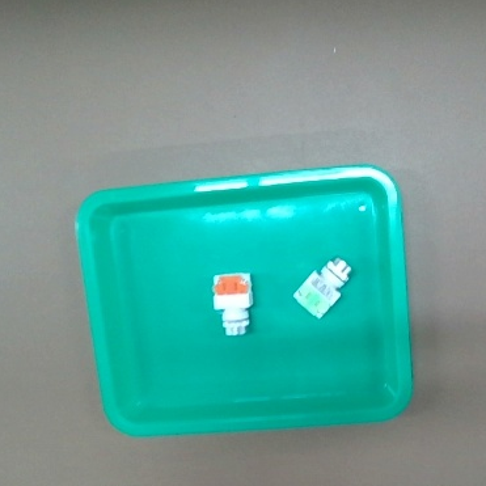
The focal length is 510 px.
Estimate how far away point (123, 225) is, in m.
0.55
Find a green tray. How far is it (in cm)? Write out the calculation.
Position in the image: (156, 241)
Edges: (89, 315), (407, 290)
Span in the image = sqrt((407 - 89)**2 + (315 - 290)**2) = 319 px
True span ~ 33.3 cm
Depth = focal length * true span / span in the image = 510 * 33.3 / 319 = 53.2 cm
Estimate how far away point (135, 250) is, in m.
0.55
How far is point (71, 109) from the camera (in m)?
0.53
